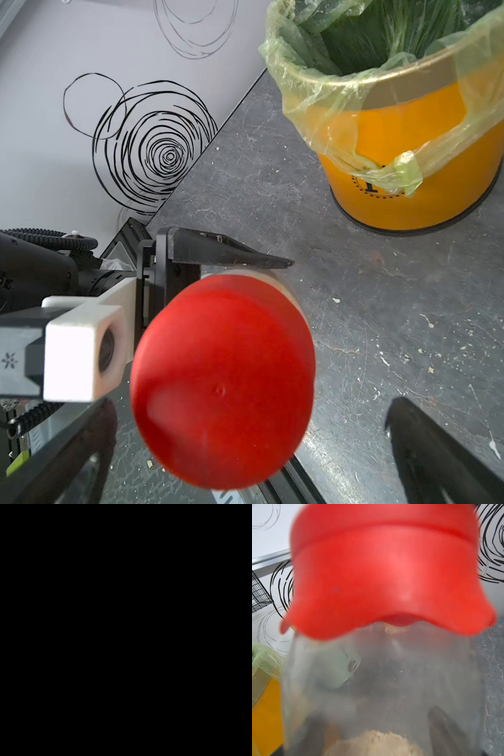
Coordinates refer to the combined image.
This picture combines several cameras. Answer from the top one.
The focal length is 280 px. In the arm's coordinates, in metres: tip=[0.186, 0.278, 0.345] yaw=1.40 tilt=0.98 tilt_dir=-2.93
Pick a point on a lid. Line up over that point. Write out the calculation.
Lid: pixel (220, 393)
Spot straight below the gripper: (255, 411)
Gap right in the picture ≈ -0.008 m
Gap up in the picture ≈ 0.005 m
Picture right, in the arm's axes = (cos(yaw), sin(yaw)) = (cos(1.40), sin(1.40)) = (0.170, 0.985)
Picture up, in the arm's axes = (-sin(yaw), cos(yaw)) = (-0.985, 0.170)
Move = gap right × picture right + gap up × picture up = -0.008 × (0.170, 0.985) + 0.005 × (-0.985, 0.170) = (-0.006, -0.007) m
Target = tip + move = (0.186, 0.278) + (-0.006, -0.007) = (0.180, 0.271) m
Length of the move = √((-0.006)² + (-0.007)²) = 0.009 m
Lined up to begin with (within 0.02 m)? 0.009 < 0.02, so yes
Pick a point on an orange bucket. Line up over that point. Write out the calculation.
Orange bucket: pixel (413, 153)
Spot straight below the gripper: (255, 411)
Gap right in the picture ≈ 0.078 m
Gap up in the picture ≈ 0.177 m
Picture right, in the arm's axes = (cos(yaw), sin(yaw)) = (cos(1.40), sin(1.40)) = (0.170, 0.985)
Picture up, in the arm's axes = (-sin(yaw), cos(yaw)) = (-0.985, 0.170)
Move = gap right × picture right + gap up × picture up = 0.078 × (0.170, 0.985) + 0.177 × (-0.985, 0.170) = (-0.161, 0.107) m
Target = tip + move = (0.186, 0.278) + (-0.161, 0.107) = (0.025, 0.385) m
Length of the move = √((-0.161)² + 0.107²) = 0.193 m
Lined up to begin with (within 0.02 m)? 0.193 ≥ 0.02, so no
